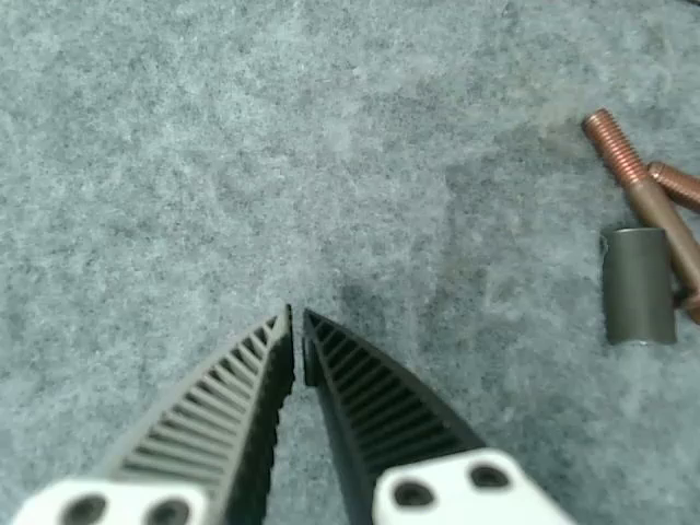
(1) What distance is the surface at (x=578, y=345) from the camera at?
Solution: 0.151m
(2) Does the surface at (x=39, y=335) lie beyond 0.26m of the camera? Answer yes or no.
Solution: no
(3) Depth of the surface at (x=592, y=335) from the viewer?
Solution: 0.152m
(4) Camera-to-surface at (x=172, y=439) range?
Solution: 0.084m
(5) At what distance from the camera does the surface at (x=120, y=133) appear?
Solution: 0.165m
